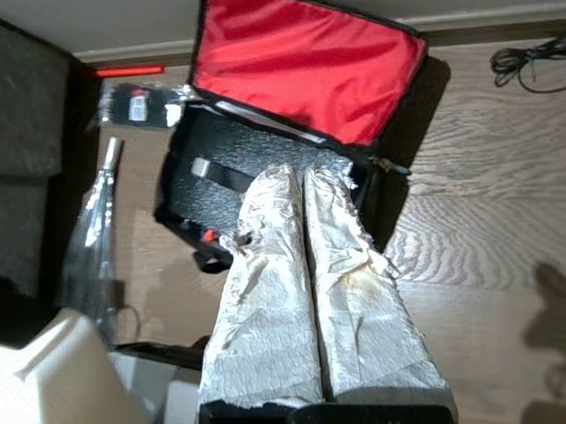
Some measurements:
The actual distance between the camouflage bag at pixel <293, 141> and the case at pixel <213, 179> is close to one hundred thirty-four millimetres.
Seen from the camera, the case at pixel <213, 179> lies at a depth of six hundred ninety-eight millimetres.
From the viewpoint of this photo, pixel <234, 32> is six hundred sixty-seven millimetres away.
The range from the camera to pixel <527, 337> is six hundred sixty-eight millimetres.
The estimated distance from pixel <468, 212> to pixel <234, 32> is four hundred thirty-one millimetres.
